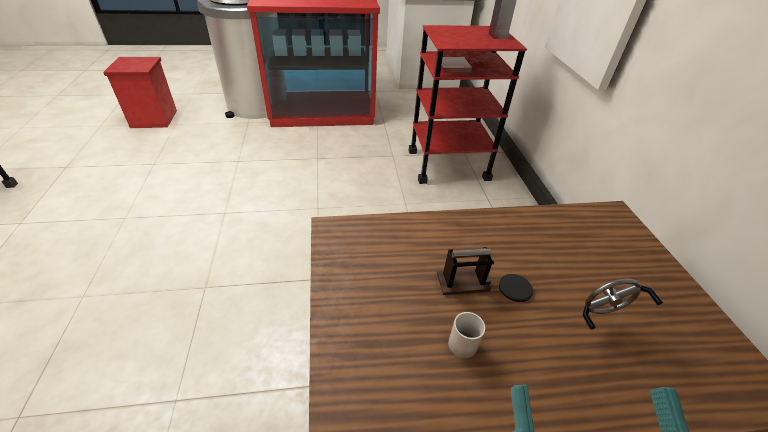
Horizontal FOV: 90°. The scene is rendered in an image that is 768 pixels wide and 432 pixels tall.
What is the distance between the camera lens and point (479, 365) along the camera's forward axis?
1021 millimetres

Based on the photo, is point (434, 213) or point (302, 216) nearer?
point (434, 213)

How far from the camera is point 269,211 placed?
2560 mm

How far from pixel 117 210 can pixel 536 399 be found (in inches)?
104.24

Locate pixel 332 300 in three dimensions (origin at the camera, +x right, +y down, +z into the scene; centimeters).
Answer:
(-15.3, 25.1, 115.2)

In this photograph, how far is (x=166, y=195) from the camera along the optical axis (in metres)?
2.633

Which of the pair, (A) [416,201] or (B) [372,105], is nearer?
(A) [416,201]

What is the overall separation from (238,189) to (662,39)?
253.9cm

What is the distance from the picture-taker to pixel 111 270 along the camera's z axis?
7.026ft

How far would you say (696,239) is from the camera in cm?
161.7

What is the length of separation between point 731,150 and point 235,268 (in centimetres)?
233.1

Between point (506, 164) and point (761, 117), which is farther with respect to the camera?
point (506, 164)

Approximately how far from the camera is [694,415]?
0.949 meters

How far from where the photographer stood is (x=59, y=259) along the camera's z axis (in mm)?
2182

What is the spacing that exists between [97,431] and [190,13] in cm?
448.7

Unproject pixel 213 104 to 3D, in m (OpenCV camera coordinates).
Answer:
(-1.596, -1.044, 3.629)

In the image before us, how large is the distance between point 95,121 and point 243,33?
5.041 feet

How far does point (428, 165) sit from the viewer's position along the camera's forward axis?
9.979 feet

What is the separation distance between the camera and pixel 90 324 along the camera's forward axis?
6.209 ft

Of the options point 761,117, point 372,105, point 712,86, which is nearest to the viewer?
point 761,117

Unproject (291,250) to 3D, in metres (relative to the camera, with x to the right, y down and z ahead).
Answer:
(-0.552, 0.206, 2.312)

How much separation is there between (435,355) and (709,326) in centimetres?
83.1

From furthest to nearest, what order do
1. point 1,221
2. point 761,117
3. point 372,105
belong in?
point 372,105, point 1,221, point 761,117
